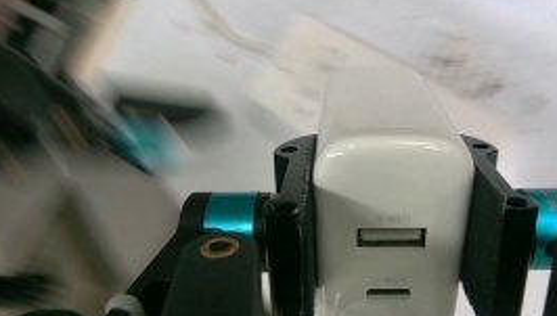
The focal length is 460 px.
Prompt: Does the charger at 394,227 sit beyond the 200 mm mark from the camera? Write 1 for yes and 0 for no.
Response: 0

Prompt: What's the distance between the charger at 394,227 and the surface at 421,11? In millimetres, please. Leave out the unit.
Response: 312

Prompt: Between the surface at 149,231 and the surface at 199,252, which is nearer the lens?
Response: surface at 199,252

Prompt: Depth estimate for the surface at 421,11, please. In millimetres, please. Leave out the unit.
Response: 359

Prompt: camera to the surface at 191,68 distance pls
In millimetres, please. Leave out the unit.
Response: 510

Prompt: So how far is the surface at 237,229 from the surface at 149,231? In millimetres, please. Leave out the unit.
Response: 518

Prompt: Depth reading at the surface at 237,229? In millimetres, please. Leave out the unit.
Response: 90

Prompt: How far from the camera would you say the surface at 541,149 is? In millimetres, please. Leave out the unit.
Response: 279

